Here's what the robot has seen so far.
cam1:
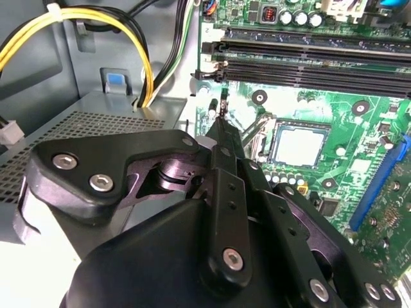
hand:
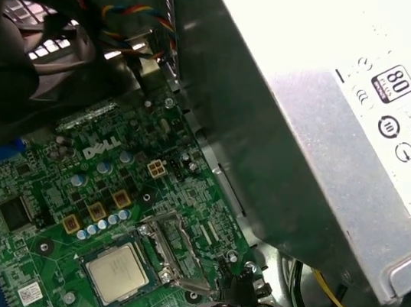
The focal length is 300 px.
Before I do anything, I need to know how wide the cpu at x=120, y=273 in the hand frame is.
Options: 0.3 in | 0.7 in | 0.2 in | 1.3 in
1.3 in
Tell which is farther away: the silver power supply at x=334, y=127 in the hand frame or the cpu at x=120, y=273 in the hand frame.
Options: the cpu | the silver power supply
the cpu
